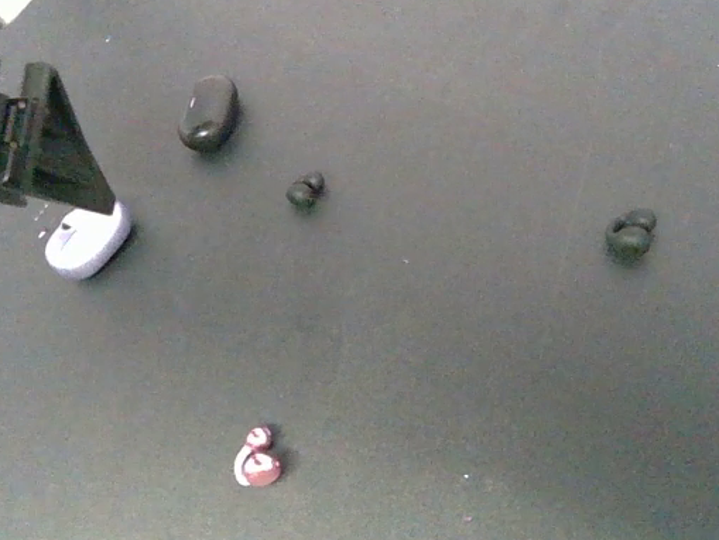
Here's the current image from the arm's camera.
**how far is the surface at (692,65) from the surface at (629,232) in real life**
0.132 m.

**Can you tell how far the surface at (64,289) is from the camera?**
0.415 m.

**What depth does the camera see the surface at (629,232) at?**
0.307 m.

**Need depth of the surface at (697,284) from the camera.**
0.297 m.

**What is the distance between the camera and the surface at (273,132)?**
0.436 m.

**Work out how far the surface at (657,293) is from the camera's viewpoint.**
0.300 m.

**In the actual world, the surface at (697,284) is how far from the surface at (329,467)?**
0.197 m.

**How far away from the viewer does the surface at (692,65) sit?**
0.363 m.

